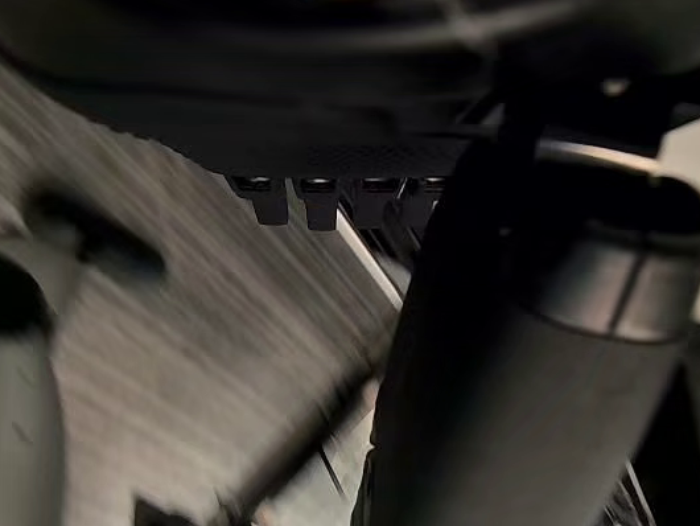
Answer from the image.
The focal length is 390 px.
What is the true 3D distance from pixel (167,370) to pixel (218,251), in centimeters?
Looks like 25.4 centimeters.

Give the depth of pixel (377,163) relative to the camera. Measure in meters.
The depth is 0.074 meters.

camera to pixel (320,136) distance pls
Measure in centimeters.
Close to 6.5 centimeters.

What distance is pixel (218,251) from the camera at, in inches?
Somewhere near 27.1 inches.

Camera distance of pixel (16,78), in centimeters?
Its depth is about 50.2 centimeters.

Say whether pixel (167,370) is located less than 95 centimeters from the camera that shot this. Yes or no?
Yes

